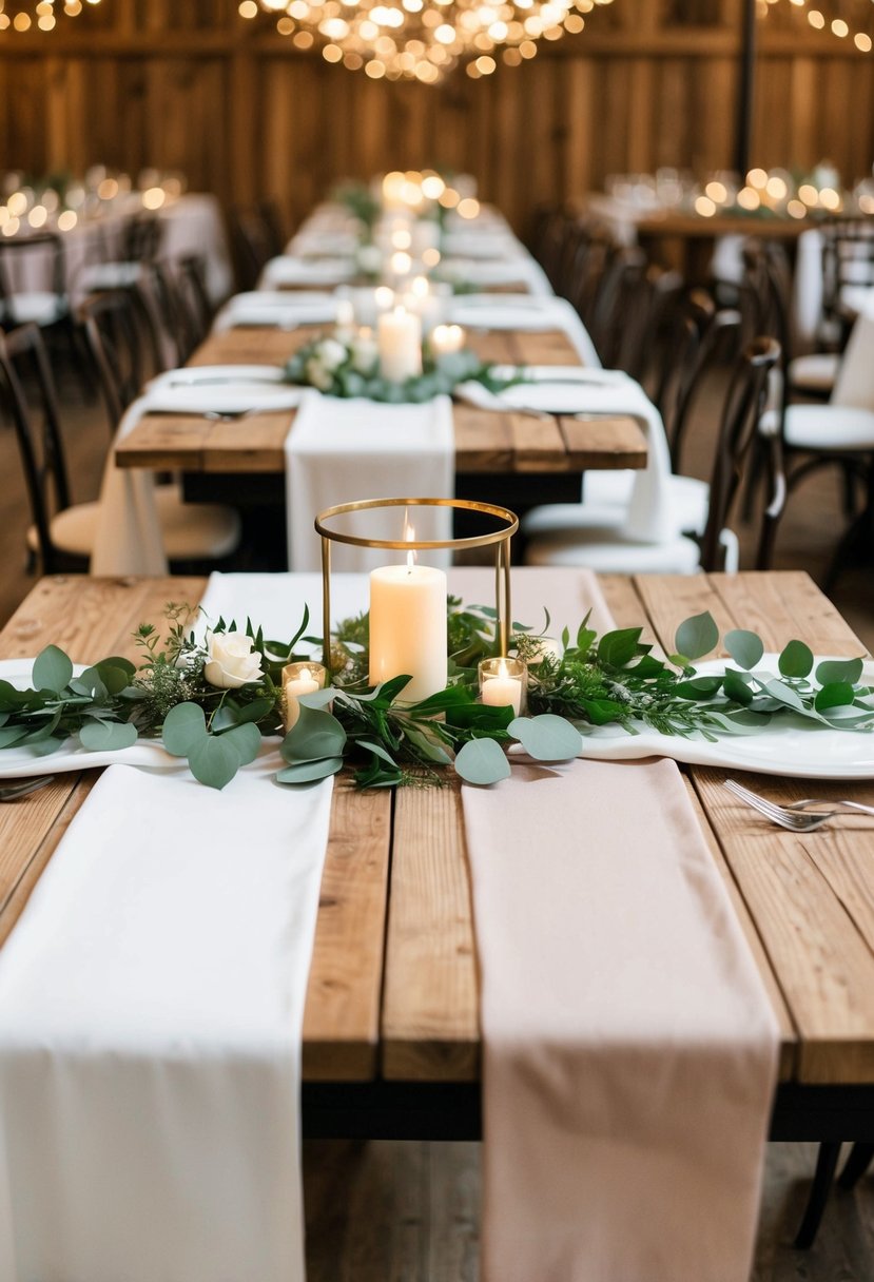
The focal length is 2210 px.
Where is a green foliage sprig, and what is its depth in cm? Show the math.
Position in the image: (367, 379)
Endpoints: (287, 366), (518, 379)
Span in the image = √((518 − 287)² + (379 − 366)²) = 231 px
Actual span ≈ 42.2 cm
Depth = focal length × actual span / span in the image = 2210 × 42.2 / 231 = 403.7 cm
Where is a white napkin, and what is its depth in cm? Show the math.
Position in the image: (606, 404)
Endpoints: (529, 368), (678, 529)
Span in the image = √((678 − 529)² + (529 − 368)²) = 219 px
Actual span ≈ 39.5 cm
Depth = focal length × actual span / span in the image = 2210 × 39.5 / 219 = 398.6 cm
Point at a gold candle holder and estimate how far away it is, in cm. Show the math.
Position in the image: (423, 545)
Endpoints: (323, 542), (507, 558)
Span in the image = √((507 − 323)² + (558 − 542)²) = 185 px
Actual span ≈ 21.2 cm
Depth = focal length × actual span / span in the image = 2210 × 21.2 / 185 = 253.3 cm
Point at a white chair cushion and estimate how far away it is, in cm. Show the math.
Position in the image: (173, 518)
Endpoints: (30, 528), (237, 528)
Span in the image = 237 − 30 = 207 px
Actual span ≈ 39.3 cm
Depth = focal length × actual span / span in the image = 2210 × 39.3 / 207 = 419.6 cm
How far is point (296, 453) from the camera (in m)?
3.615
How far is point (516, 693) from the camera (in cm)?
251.9
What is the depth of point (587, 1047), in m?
2.152
